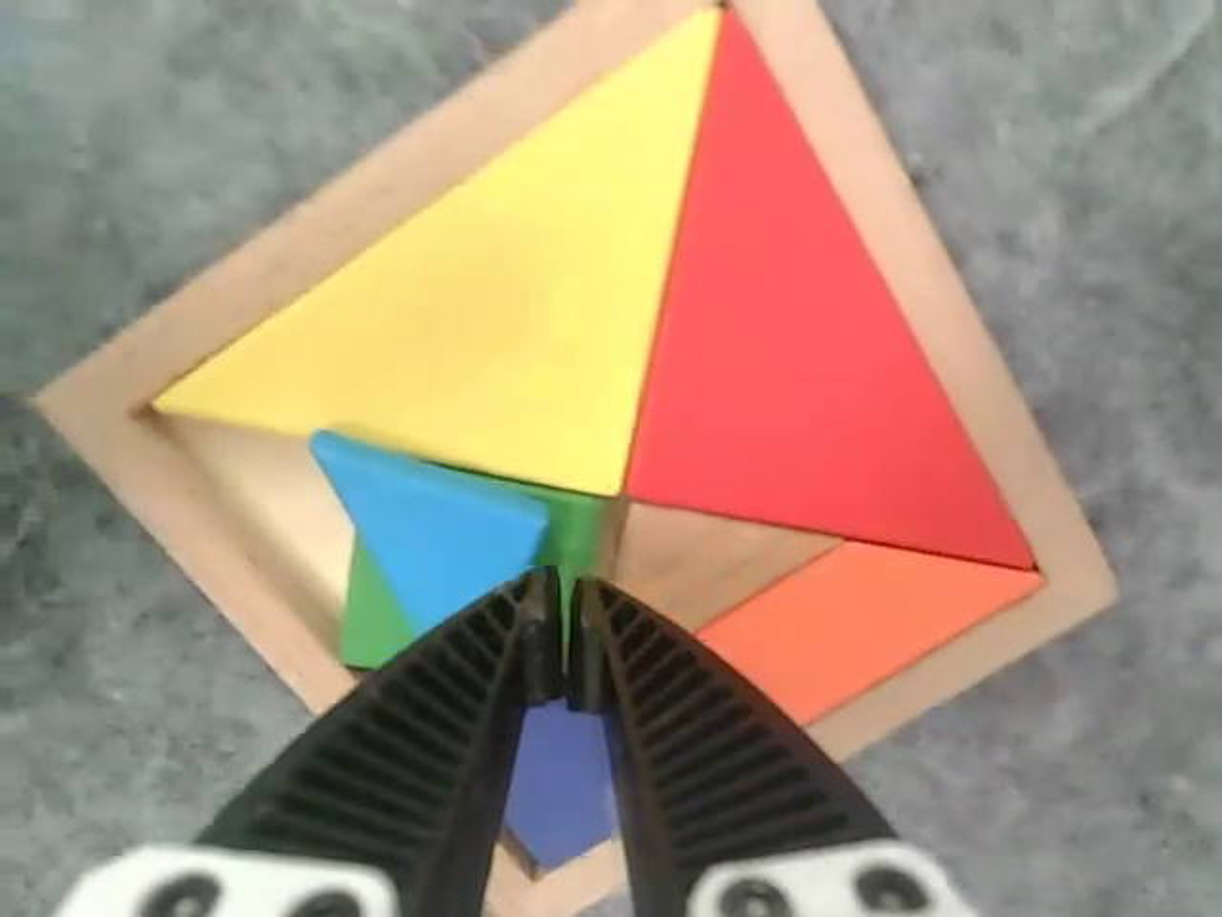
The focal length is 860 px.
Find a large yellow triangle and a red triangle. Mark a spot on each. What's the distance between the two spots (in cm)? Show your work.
Large yellow triangle: pixel (482, 339), depth ≈ 12.5 cm
Red triangle: pixel (795, 409), depth ≈ 12.9 cm
Offset in the image plane ≈ 4.7 cm
Depth offset = 12.9 − 12.5 = 0.4 cm
Distance = √(offset in the image plane² + depth offset²) = √(4.7² + 0.4²) = 4.7 cm
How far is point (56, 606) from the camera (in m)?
0.141
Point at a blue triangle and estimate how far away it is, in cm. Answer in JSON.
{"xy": [447, 535], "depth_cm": 12.4}
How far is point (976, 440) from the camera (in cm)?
13.2
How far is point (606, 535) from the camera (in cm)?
13.6
